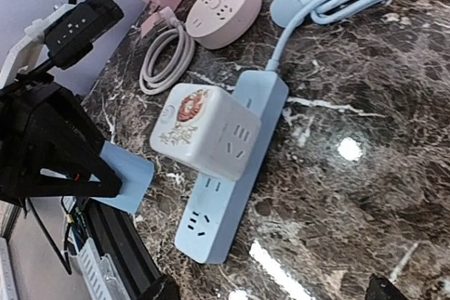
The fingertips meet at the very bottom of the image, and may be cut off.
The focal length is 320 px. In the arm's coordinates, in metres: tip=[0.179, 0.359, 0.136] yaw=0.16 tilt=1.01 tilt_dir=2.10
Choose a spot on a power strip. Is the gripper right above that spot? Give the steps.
Power strip: pixel (218, 202)
Spot straight below the gripper: (369, 282)
Gap right in the picture ≈ -0.110 m
Gap up in the picture ≈ 0.065 m
Picture right, in the arm's axes = (cos(yaw), sin(yaw)) = (cos(0.16), sin(0.16)) = (0.987, 0.159)
Picture up, in the arm's axes = (-sin(yaw), cos(yaw)) = (-0.159, 0.987)
Move = gap right × picture right + gap up × picture up = -0.110 × (0.987, 0.159) + 0.065 × (-0.159, 0.987) = (-0.119, 0.047) m
Target = tip + move = (0.179, 0.359) + (-0.119, 0.047) = (0.060, 0.406) m
Length of the move = √((-0.119)² + 0.047²) = 0.128 m
Lined up (within 0.02 m)? 0.128 ≥ 0.02, so no
